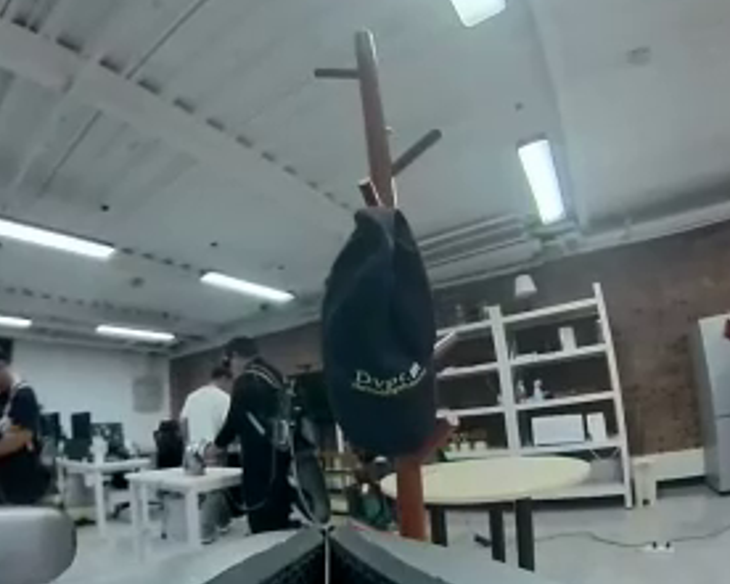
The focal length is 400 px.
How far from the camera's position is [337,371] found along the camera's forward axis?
1.335ft

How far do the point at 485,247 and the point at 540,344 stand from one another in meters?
1.093

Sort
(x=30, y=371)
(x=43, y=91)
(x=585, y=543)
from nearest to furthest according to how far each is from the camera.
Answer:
(x=43, y=91) < (x=585, y=543) < (x=30, y=371)

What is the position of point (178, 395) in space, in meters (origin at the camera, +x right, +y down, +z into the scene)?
(-2.448, 1.330, 4.754)

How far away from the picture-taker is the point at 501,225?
3.869 m

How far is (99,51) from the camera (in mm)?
1534

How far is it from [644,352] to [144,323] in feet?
18.679

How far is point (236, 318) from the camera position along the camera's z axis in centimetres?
570.9

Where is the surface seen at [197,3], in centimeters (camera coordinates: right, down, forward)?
(-72.3, -133.9, 154.4)

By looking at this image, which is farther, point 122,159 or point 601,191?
point 601,191

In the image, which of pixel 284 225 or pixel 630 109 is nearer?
pixel 630 109

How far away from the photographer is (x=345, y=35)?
1874 millimetres

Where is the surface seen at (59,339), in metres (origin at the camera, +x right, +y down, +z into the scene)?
(-3.812, 0.512, 4.127)

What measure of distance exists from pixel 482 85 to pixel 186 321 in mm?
4710

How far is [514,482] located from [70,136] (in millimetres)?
3055

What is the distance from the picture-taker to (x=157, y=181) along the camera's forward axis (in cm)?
272.6

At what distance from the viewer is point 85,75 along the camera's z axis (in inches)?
62.08

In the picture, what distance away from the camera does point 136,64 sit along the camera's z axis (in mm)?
1771

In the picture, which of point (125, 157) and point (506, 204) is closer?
point (125, 157)

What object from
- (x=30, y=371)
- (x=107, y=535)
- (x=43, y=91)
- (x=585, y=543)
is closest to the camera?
(x=43, y=91)

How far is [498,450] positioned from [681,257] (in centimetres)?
259.3

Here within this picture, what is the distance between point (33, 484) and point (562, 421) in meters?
3.967

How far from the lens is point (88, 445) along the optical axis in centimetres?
324.8
